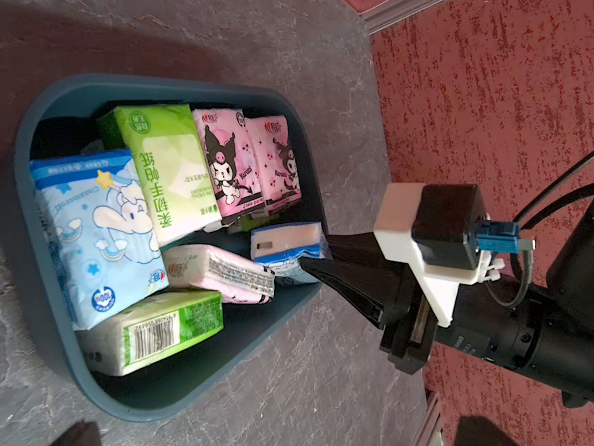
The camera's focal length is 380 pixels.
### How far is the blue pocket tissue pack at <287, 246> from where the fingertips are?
Distance is 181 millimeters.

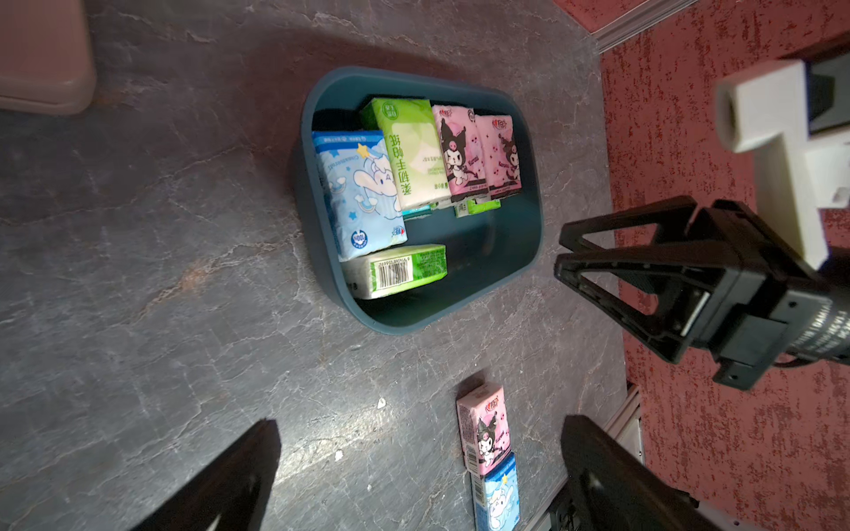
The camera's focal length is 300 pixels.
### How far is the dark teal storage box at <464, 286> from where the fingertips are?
Distance is 181 millimeters.

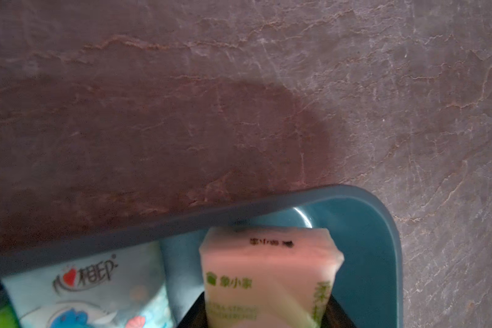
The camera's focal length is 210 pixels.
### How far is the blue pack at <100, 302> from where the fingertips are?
Distance is 71 millimeters.

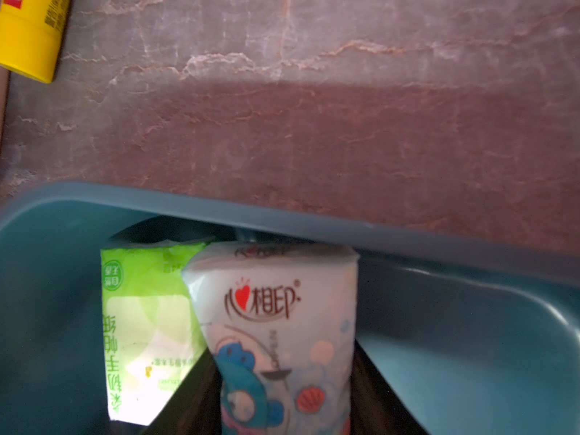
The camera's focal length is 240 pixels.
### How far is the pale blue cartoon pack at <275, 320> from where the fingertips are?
Distance is 36 millimeters.

